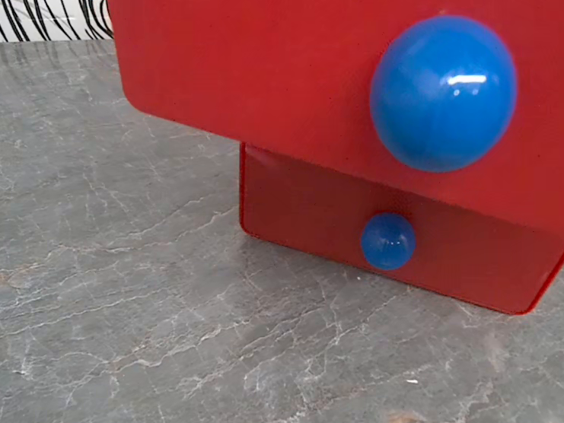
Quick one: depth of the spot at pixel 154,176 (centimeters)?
37.6 cm.

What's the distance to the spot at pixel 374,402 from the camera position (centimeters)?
26.2 cm.

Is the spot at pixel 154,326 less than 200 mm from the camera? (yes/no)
No.

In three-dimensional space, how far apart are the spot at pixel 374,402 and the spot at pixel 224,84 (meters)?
0.186 m.

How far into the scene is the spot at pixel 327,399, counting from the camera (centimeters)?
26.0 cm.

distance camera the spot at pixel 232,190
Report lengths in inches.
14.8 in.

